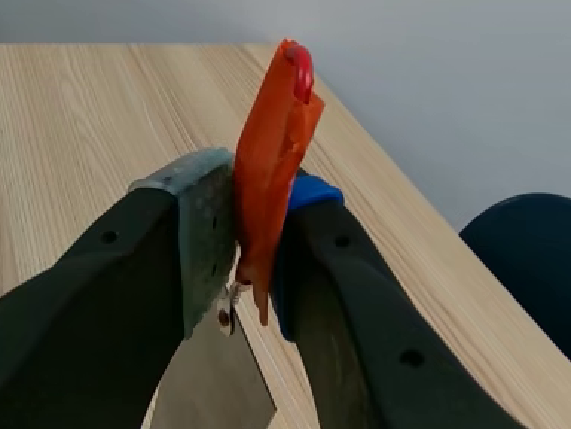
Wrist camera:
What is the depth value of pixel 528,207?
Approximately 55.8 centimeters.

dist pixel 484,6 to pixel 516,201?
Approximately 28.7 centimeters.

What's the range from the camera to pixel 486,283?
Approximately 54.2 centimeters.

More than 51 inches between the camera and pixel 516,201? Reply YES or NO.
NO.

